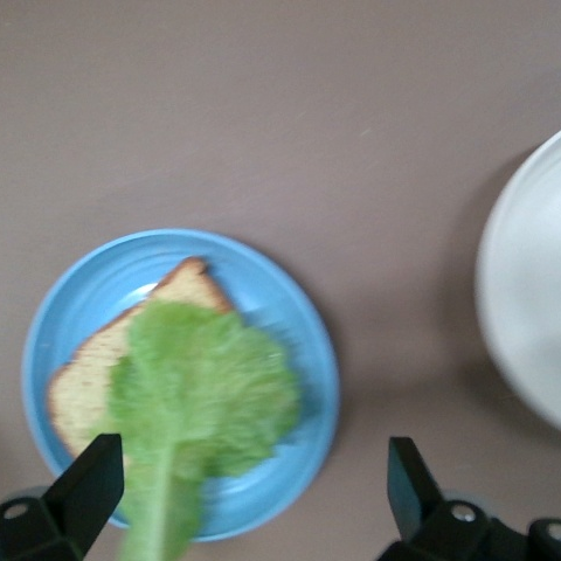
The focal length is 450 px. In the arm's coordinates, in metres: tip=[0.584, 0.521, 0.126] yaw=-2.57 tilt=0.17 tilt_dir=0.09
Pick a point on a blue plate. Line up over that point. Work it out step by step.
Blue plate: at (117, 274)
Where the gripper would land: (296, 378)
Error right in the picture ≈ -0.113 m
Error up in the picture ≈ 0.062 m
Picture right, in the arm's axes = (cos(yaw), sin(yaw)) = (cos(-2.57), sin(-2.57)) = (-0.841, -0.541)
Picture up, in the arm's axes = (-sin(yaw), cos(yaw)) = (0.541, -0.841)
Move = error right × picture right + error up × picture up = -0.113 × (-0.841, -0.541) + 0.062 × (0.541, -0.841) = (0.129, 0.009) m
New position = tip + move = (0.584, 0.521) + (0.129, 0.009) = (0.713, 0.530) m
Distance to move = √(0.129² + 0.009²) = 0.129 m
Already lined up (within 0.02 m)? 0.129 ≥ 0.02, so no
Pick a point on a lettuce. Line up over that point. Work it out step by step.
Lettuce: at (202, 394)
Where the gripper would land: (296, 378)
Error right in the picture ≈ -0.051 m
Error up in the picture ≈ -0.005 m
Picture right, in the arm's axes = (cos(yaw), sin(yaw)) = (cos(-2.57), sin(-2.57)) = (-0.841, -0.541)
Picture up, in the arm's axes = (-sin(yaw), cos(yaw)) = (0.541, -0.841)
Move = error right × picture right + error up × picture up = -0.051 × (-0.841, -0.541) + (-0.005) × (0.541, -0.841) = (0.040, 0.032) m
New position = tip + move = (0.584, 0.521) + (0.040, 0.032) = (0.624, 0.553) m
Distance to move = √(0.040² + 0.032²) = 0.051 m
Already lined up (within 0.02 m)? 0.051 ≥ 0.02, so no
